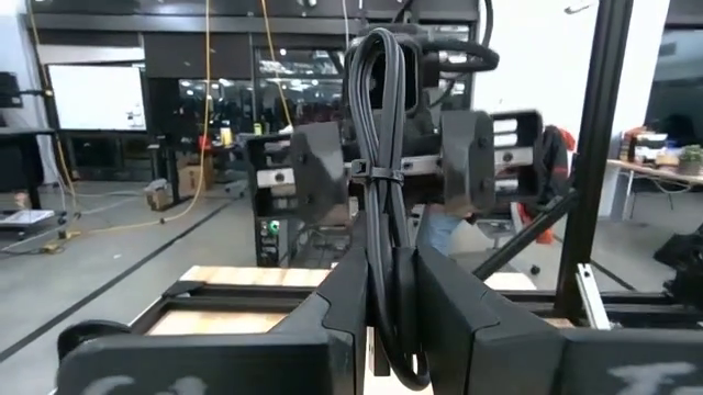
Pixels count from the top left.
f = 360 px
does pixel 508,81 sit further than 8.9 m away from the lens No.
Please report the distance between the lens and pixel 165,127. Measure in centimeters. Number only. 412.6
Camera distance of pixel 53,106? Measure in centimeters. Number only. 440.9
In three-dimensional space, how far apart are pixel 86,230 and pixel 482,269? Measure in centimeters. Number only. 409.3
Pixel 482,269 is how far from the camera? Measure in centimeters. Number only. 63.0
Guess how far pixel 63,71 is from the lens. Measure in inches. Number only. 170.6
